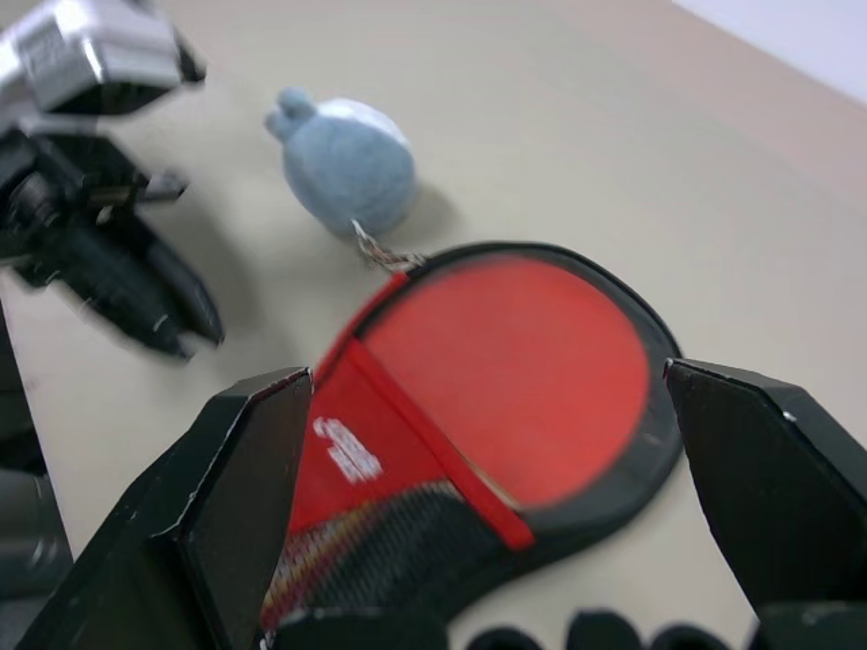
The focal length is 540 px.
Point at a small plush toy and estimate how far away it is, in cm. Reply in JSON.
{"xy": [347, 159], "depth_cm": 28.5}
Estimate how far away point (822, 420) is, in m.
0.070
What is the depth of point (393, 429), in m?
0.240
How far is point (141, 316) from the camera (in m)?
0.212
